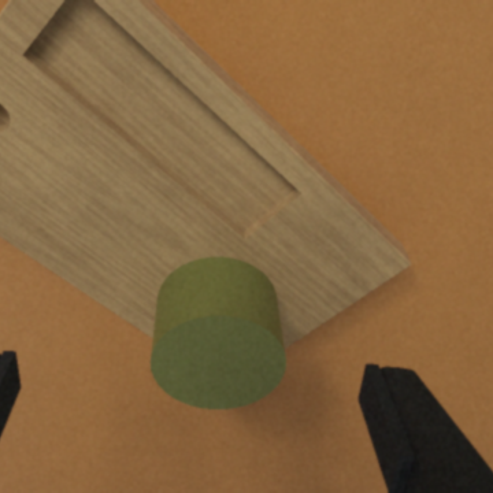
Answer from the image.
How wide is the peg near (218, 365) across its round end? 41 millimetres
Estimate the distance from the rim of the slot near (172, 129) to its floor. 5 millimetres
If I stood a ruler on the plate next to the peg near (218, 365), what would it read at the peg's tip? 28 millimetres
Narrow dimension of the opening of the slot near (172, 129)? 23 millimetres
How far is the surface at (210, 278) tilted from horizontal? 90 deg
